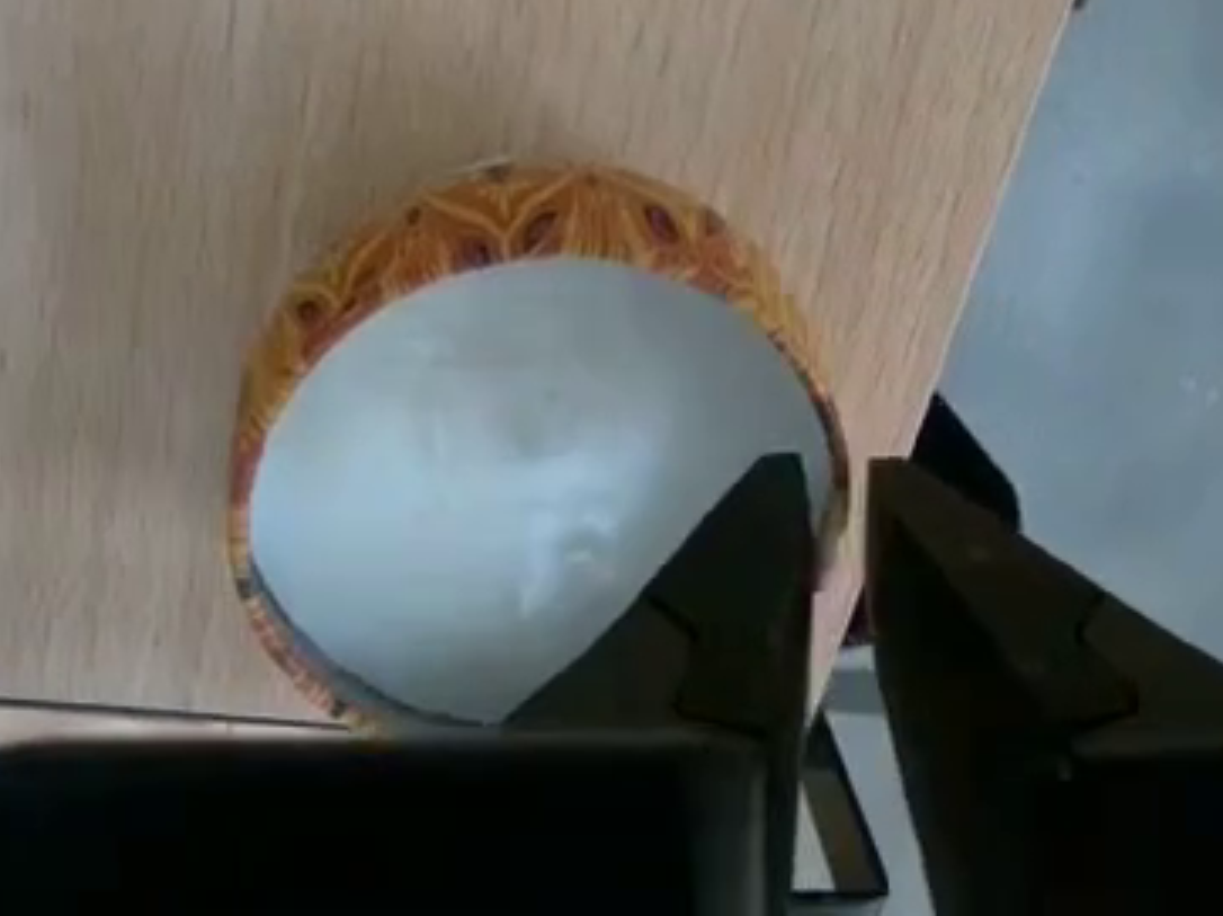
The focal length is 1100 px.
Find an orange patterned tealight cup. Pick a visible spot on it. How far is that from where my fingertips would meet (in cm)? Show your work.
Where the fingertips would meet: at (852, 496), depth ≈ 10.9 cm
Orange patterned tealight cup: at (535, 373), depth ≈ 10.3 cm
Ahead = object depth − fingertip depth = 10.3 − 10.9 = -0.6 cm
Right of the fingertips ≈ -3.0 cm
Down from the fingertips ≈ -1.3 cm
Straight-line distance = √(ahead² + right² + down²) = √((-0.6)² + (-3.0)² + (-1.3)²) = 3.3 cm
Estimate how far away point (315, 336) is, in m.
0.092
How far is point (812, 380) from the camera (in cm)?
10.3
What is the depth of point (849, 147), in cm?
13.1
